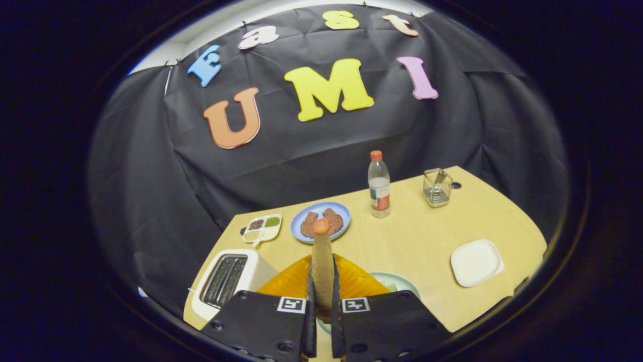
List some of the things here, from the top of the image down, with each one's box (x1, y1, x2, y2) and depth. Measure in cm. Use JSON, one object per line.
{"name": "yellow foam letter", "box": [284, 58, 374, 122], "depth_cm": 57.8}
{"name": "clear plastic bottle", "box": [368, 150, 390, 218], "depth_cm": 43.5}
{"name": "wire metal basket", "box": [423, 168, 453, 207], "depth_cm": 42.6}
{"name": "blue plate", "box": [290, 202, 351, 244], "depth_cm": 57.9}
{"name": "white divided sauce dish", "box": [243, 214, 282, 247], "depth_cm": 53.5}
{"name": "white toaster", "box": [191, 249, 277, 321], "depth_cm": 21.7}
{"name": "light green plate", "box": [317, 272, 421, 334], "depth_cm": 25.9}

